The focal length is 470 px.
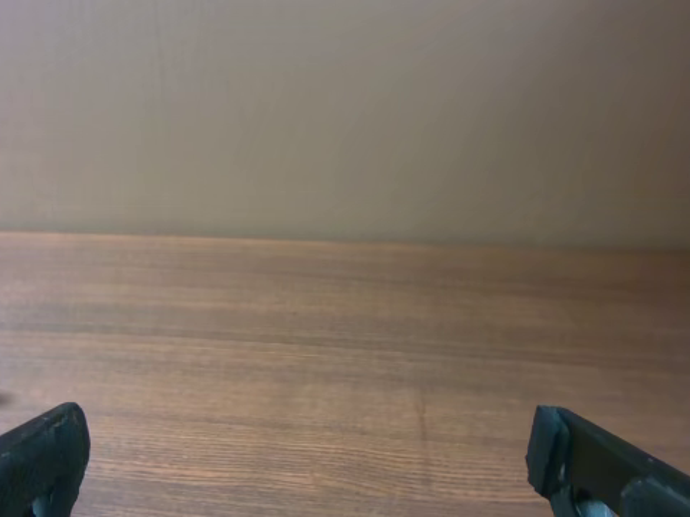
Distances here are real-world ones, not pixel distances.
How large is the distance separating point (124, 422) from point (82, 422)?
0.897 ft

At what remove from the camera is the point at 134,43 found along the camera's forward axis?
537mm

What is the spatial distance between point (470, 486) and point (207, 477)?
167 mm

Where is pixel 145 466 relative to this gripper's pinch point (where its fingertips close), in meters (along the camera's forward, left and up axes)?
(0.202, 0.124, -0.102)

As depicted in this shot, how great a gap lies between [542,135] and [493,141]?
0.195 feet

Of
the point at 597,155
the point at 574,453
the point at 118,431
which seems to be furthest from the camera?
the point at 597,155

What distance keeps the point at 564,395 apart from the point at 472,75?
37.5 centimetres

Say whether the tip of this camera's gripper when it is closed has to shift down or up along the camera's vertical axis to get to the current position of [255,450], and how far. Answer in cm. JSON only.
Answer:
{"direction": "down", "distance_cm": 9.6}

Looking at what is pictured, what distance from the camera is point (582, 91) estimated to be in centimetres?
57.0

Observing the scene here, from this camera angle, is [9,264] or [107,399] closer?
[107,399]

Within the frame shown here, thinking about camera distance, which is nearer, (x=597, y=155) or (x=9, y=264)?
(x=9, y=264)

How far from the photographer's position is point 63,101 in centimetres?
56.3

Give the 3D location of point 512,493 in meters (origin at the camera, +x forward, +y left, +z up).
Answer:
(0.296, -0.104, -0.147)

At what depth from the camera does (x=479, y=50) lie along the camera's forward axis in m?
0.550

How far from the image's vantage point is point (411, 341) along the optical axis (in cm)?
43.5

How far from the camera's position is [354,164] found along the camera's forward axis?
0.606 m

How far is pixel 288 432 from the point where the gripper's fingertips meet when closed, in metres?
0.253

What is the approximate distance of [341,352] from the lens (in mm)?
416

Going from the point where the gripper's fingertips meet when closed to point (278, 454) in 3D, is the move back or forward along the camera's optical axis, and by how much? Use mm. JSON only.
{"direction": "forward", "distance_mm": 217}

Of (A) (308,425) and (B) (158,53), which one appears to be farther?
(B) (158,53)

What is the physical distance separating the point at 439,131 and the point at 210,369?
0.398 meters

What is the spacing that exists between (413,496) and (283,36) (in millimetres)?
490

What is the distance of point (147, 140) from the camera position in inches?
23.09

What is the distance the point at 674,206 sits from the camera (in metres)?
0.633

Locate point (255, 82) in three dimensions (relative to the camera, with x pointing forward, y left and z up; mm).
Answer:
(560, 110, 214)

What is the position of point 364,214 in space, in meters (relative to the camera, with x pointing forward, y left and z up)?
(0.635, -0.025, 0.059)

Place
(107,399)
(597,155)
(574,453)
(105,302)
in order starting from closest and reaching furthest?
(574,453), (107,399), (105,302), (597,155)
